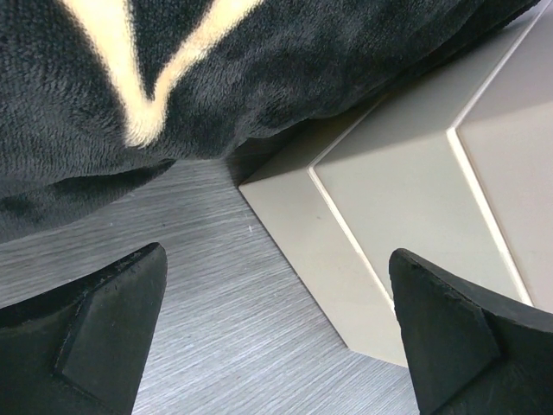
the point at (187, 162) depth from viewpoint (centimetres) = 24.9
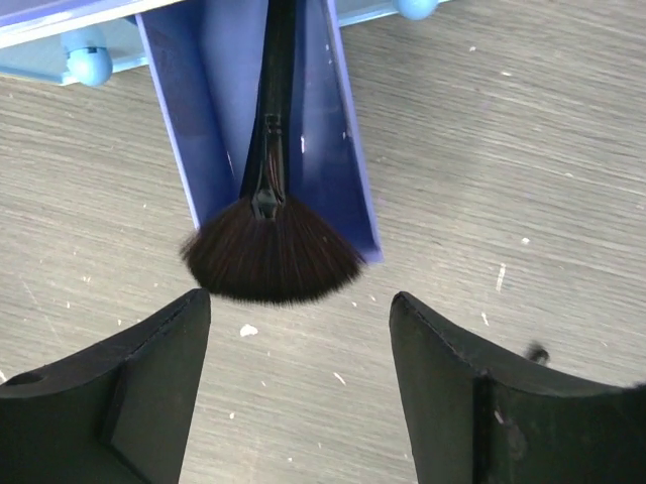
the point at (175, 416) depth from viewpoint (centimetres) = 10.8
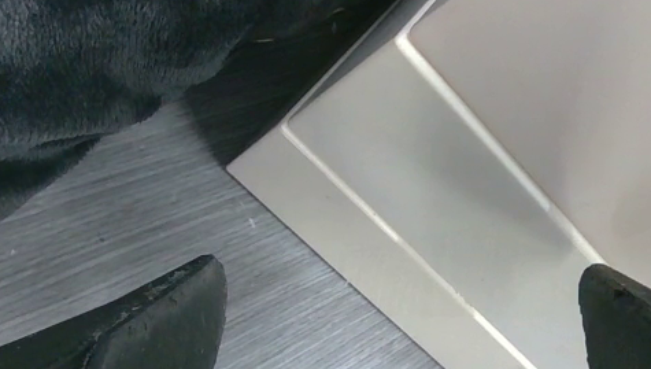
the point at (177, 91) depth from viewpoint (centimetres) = 20.5
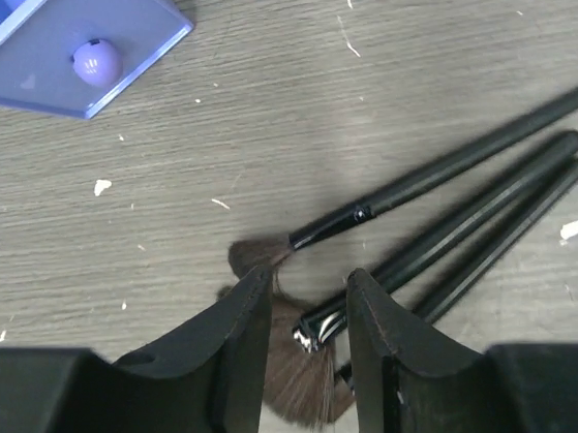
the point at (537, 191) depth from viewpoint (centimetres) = 18.3
